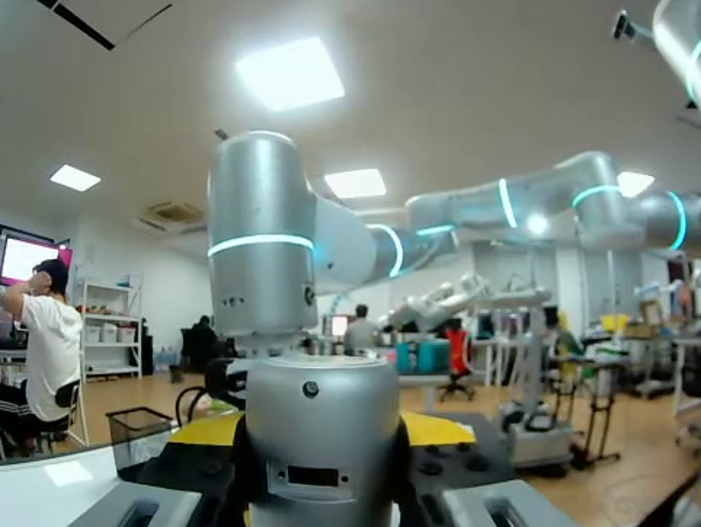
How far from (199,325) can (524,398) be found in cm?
532.4

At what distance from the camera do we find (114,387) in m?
2.956

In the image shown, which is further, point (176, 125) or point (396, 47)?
point (176, 125)

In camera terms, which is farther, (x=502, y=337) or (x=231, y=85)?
(x=502, y=337)

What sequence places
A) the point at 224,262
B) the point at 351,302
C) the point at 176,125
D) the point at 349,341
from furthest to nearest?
the point at 351,302 > the point at 349,341 > the point at 176,125 > the point at 224,262

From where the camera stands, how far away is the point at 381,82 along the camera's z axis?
1.945 m

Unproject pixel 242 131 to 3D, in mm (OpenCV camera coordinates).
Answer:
(-932, -1179, 2428)

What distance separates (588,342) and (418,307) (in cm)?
321.0

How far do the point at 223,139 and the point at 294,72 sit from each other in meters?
1.053

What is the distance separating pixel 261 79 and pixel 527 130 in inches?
88.17

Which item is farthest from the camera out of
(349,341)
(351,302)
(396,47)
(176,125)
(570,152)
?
(351,302)

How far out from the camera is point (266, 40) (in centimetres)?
149.1

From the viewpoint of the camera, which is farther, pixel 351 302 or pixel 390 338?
pixel 351 302

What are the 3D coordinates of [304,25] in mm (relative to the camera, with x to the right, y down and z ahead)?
(-236, -1421, 1413)

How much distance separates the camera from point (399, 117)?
2343mm

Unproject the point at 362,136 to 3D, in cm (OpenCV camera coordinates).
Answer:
(12.4, -114.8, 261.4)

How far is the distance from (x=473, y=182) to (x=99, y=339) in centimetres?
552.0

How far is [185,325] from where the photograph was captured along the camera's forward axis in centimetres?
522.9

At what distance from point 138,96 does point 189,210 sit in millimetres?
2423

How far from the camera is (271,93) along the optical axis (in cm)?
192.2

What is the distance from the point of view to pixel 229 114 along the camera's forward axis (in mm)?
2155

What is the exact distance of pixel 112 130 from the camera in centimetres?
199.2

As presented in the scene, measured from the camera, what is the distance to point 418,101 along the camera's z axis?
2121 mm
